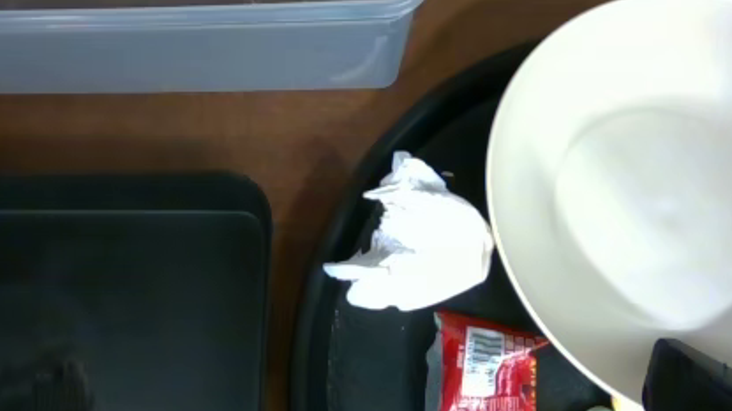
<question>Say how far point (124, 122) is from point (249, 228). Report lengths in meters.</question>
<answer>Just about 0.097 meters.</answer>
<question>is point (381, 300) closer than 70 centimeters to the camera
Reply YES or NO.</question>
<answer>YES.</answer>
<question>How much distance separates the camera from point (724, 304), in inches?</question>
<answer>The camera is 11.3 inches from point (724, 304).</answer>
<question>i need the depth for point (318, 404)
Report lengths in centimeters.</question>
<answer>Depth: 26.8 centimeters.</answer>
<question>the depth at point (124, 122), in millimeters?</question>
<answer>Maybe 321 millimeters.</answer>
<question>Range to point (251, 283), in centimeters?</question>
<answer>The camera is 29.4 centimeters from point (251, 283).</answer>
